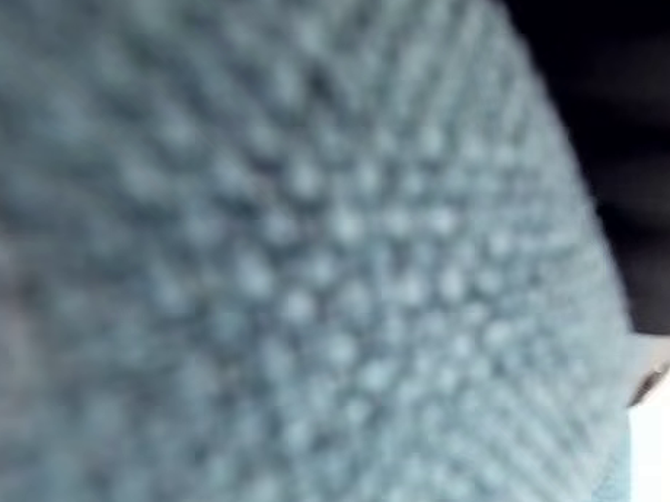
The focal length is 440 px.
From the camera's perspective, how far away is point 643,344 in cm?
8.9

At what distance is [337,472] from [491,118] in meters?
0.039

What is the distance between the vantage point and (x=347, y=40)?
0.038 meters

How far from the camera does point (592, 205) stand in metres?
0.060

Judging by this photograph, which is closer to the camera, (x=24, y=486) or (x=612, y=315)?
(x=24, y=486)

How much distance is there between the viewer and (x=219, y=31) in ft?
0.112

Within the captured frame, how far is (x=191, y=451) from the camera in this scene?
33 mm

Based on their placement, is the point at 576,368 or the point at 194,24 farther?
the point at 576,368

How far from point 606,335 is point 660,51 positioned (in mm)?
38

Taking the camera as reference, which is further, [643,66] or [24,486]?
[643,66]

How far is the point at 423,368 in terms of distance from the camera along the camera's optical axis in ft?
0.136

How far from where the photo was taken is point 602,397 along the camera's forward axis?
0.202ft

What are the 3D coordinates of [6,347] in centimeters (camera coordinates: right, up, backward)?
(-2.1, -0.6, -3.0)

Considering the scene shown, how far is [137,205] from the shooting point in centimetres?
3.4

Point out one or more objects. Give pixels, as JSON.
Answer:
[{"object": "blue fabric", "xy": [280, 304]}]

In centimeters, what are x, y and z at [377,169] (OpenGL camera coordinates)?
(0.4, 0.7, -4.0)
